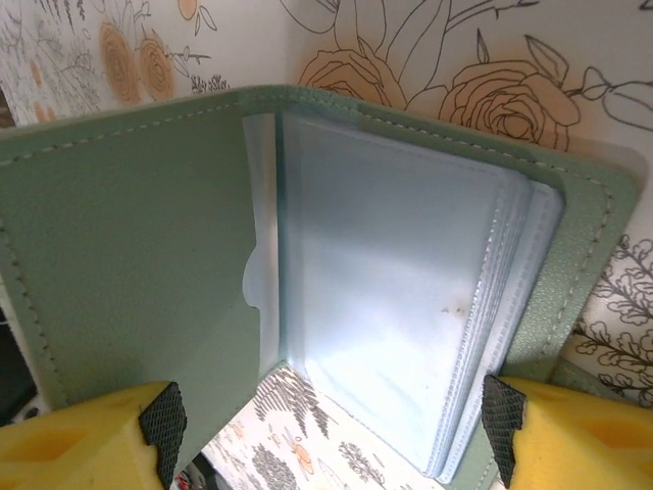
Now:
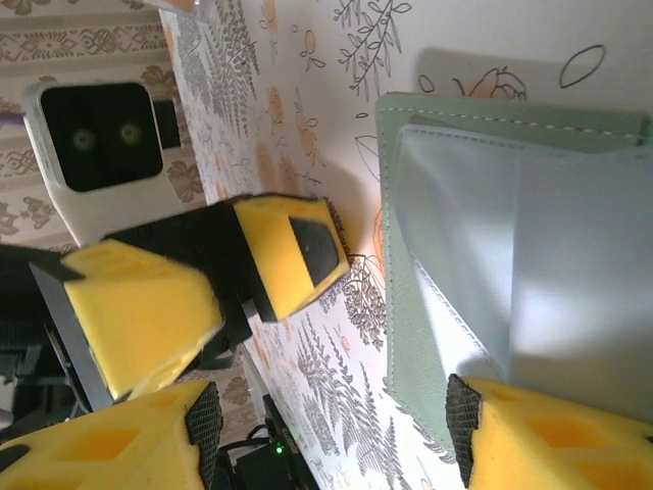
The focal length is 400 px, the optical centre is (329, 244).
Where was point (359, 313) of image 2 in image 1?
hidden
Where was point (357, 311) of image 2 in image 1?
hidden
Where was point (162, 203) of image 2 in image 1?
out of view
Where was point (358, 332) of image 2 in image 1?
hidden
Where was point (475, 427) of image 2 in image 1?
on the gripper
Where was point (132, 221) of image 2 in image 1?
out of view
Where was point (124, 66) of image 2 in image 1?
out of view
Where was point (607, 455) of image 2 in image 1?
on the gripper
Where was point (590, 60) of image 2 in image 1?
out of view
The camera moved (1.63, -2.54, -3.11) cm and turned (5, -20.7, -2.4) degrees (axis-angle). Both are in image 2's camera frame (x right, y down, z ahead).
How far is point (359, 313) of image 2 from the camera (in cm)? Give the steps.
Same point in image 1: hidden, so can't triangulate
Depth ≈ 17.9 cm
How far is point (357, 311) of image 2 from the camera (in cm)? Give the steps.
Same point in image 1: hidden, so can't triangulate
Depth ≈ 18.1 cm
